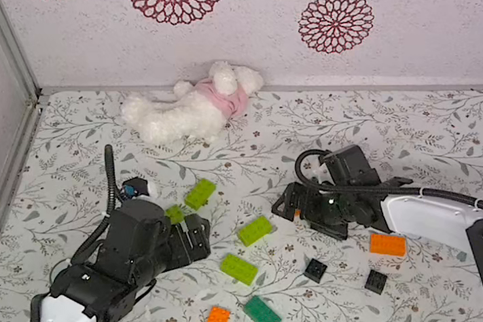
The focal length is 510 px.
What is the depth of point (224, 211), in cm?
102.5
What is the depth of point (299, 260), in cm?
95.3
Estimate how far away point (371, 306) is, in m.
0.898
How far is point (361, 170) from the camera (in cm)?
78.5
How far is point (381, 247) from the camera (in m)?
0.959
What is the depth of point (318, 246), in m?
0.972
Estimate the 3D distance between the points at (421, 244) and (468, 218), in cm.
43.7
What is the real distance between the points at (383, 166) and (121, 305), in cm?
67.9
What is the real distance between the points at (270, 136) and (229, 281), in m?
0.361
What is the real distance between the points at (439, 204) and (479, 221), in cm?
7.4
